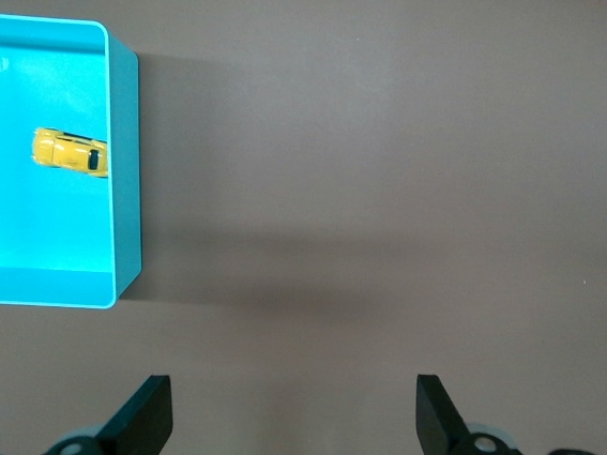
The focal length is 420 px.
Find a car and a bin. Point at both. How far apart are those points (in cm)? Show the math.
Car: at (70, 152), depth ≈ 50.2 cm
Bin: at (125, 177), depth ≈ 49.5 cm
Difference across the image ≈ 7.8 cm
Depth difference = 50.2 - 49.5 = 0.7 cm
Straight-line distance = √(difference across the image² + depth difference²) = √(7.8² + 0.7²) = 7.8 cm
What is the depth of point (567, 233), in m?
0.579
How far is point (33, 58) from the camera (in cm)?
50.9
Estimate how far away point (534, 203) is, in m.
0.568
